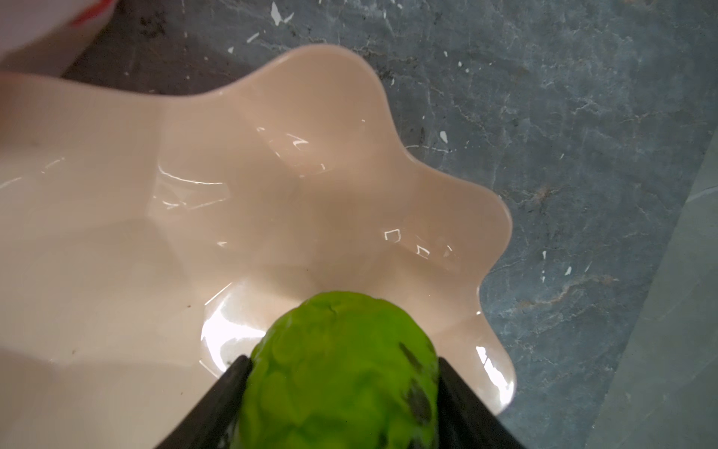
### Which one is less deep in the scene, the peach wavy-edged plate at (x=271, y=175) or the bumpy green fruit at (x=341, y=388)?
bumpy green fruit

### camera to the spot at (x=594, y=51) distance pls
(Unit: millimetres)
222

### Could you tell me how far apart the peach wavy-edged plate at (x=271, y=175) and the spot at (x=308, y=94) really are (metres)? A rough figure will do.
0.04

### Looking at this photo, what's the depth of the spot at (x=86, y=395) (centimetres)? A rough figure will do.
10

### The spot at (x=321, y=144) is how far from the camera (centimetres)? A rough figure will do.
11

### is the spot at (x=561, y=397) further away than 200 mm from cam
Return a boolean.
True

